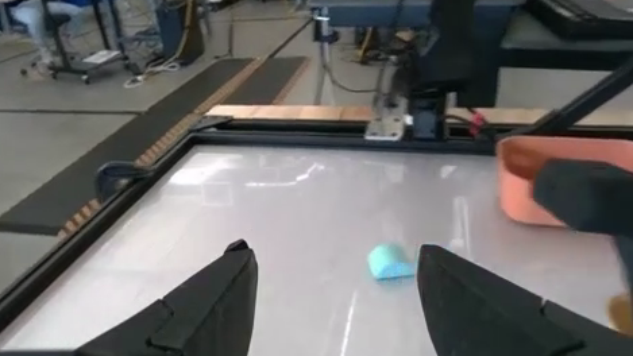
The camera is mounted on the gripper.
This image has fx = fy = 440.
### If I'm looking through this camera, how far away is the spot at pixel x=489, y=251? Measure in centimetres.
42.9 cm

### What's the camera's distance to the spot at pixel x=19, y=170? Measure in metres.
2.407 m

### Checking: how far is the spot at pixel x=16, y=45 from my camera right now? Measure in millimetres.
5017 mm

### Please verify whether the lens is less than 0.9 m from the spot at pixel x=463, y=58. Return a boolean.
True

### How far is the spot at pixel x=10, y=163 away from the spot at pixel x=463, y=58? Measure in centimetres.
277.7 cm

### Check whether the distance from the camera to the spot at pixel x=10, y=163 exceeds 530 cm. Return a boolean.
False

